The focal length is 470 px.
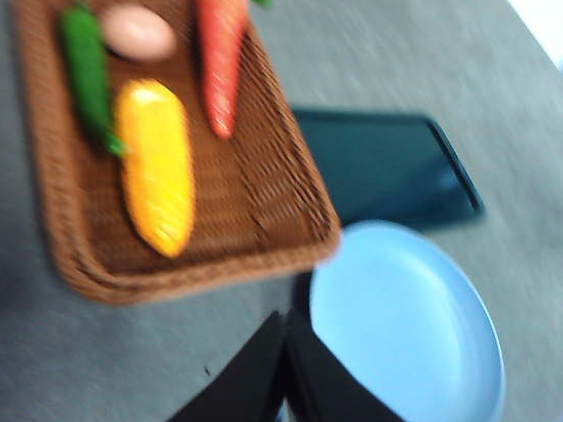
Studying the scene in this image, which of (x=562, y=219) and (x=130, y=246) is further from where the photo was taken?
(x=562, y=219)

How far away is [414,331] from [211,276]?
0.726 ft

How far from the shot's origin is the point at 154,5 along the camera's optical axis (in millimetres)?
434

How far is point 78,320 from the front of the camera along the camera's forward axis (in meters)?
0.304

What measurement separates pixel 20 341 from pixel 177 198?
127 millimetres

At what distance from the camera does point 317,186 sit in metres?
0.368

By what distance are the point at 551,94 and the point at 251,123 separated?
2.353 ft

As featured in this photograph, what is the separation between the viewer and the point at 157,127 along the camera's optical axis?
0.334 m

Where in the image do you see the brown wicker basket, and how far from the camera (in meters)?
[288, 196], 0.379 meters

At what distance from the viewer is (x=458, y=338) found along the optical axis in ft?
1.445

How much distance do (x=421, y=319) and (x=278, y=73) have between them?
0.303 metres

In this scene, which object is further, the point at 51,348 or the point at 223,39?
the point at 223,39

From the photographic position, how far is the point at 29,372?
276mm

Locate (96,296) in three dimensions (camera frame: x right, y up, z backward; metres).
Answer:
(-0.102, -0.047, -0.258)

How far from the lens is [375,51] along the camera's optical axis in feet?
2.138

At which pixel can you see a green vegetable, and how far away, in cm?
(87, 72), 35.5 cm

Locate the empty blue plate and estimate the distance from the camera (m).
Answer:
[406,329], 0.420 m

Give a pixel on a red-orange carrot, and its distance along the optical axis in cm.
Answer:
(220,52), 41.4 cm

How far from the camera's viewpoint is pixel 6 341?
0.279 metres

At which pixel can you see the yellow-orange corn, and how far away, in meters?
(157, 165), 0.321 meters

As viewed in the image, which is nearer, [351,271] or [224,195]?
[224,195]

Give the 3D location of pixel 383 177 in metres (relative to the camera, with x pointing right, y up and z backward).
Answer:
(0.113, 0.037, -0.513)
